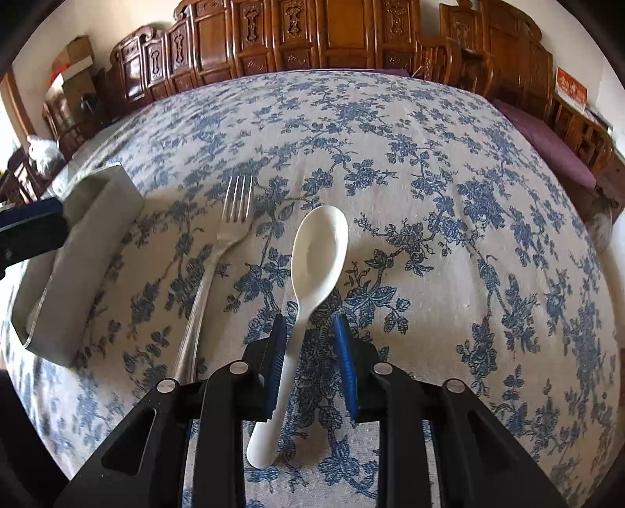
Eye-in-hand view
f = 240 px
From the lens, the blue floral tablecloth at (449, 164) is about 20 centimetres away.
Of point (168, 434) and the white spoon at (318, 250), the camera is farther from the white spoon at (318, 250).
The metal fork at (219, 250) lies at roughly 17 centimetres from the camera.
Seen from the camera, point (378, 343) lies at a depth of 12 centimetres.
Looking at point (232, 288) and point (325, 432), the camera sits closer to point (325, 432).
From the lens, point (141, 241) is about 18 centimetres away.
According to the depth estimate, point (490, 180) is 19 centimetres from the camera.
